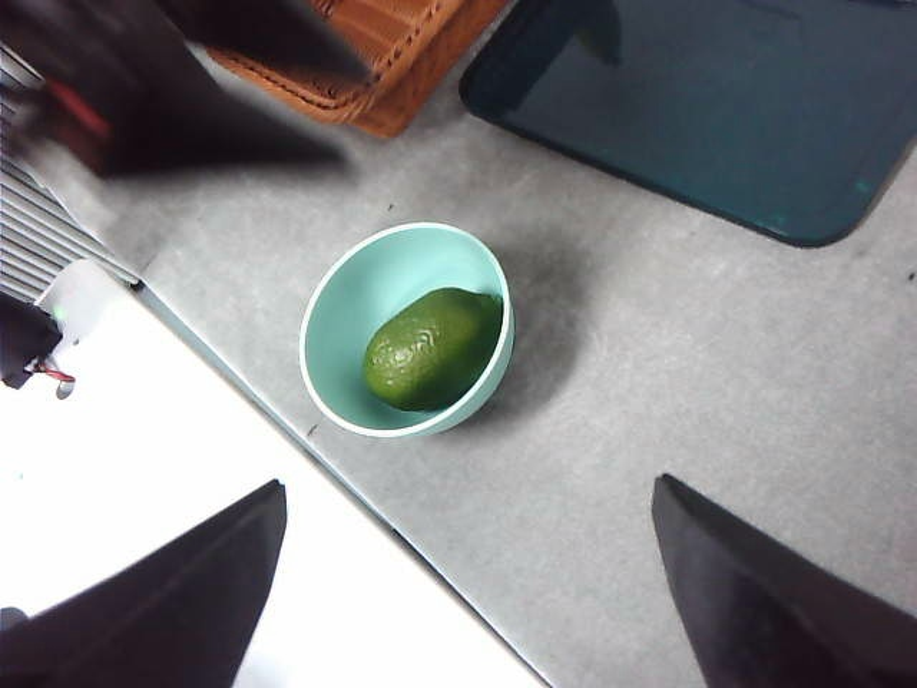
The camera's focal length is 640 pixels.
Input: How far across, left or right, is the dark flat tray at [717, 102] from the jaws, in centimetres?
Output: For the dark flat tray at [717, 102]: 14.1 centimetres to the right.
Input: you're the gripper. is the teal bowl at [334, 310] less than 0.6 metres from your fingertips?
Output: yep
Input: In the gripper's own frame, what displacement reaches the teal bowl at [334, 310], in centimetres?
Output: The fingertips will meet the teal bowl at [334, 310] after a gripper-frame move of 7.7 centimetres to the left, 4.3 centimetres down and 24.2 centimetres forward.
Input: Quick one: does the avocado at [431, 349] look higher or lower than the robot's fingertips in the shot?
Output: The avocado at [431, 349] is higher in the shot.
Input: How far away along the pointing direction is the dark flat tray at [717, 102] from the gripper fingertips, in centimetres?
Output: It's 29.1 centimetres.
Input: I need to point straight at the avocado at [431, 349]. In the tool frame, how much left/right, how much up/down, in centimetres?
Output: The alignment correction needed for the avocado at [431, 349] in gripper coordinates is 2.0 centimetres to the left and 4.9 centimetres down.
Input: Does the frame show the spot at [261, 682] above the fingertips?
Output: Nope.
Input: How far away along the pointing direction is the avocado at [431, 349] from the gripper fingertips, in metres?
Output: 0.197 metres or so.
